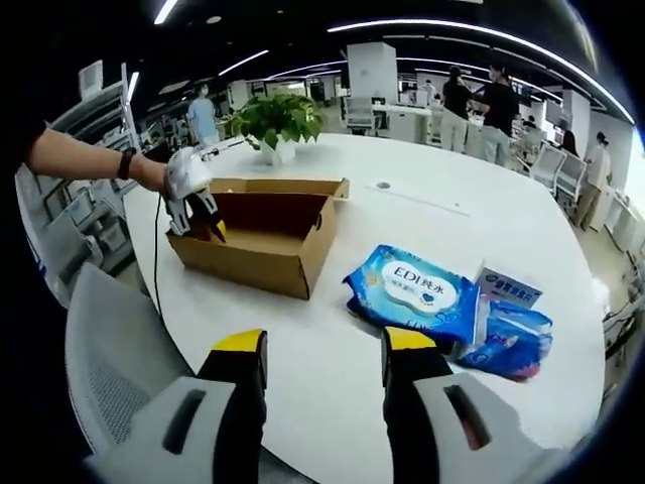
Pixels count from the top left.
the box located at (265, 243) observed depth: 407 millimetres
the potted plant located at (271, 121) distance from viewpoint: 648 millimetres
how much farther the spot at pixel (160, 112) is than the round white table located at (333, 403): 3516 millimetres
distance camera to the spot at pixel (358, 67): 3967 millimetres
farther target (the spot at pixel (403, 79), the spot at pixel (468, 276)): the spot at pixel (403, 79)
distance between the box located at (265, 243) and the potted plant located at (271, 121): 488 millimetres
the spot at pixel (464, 89)/the spot at pixel (245, 301) farther from lens: the spot at pixel (464, 89)
depth of the spot at pixel (421, 286): 249 millimetres
